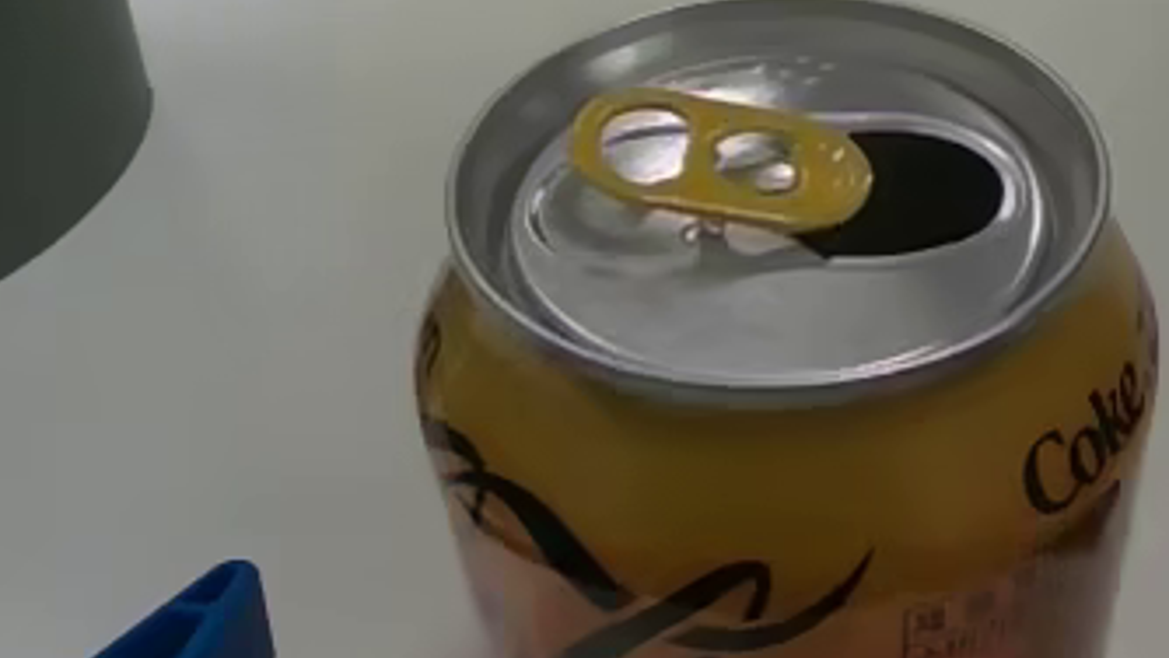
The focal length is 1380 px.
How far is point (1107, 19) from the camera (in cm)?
37.0
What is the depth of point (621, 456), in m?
0.102
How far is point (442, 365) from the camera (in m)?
0.113
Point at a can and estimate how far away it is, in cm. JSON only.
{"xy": [785, 460], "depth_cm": 10.1}
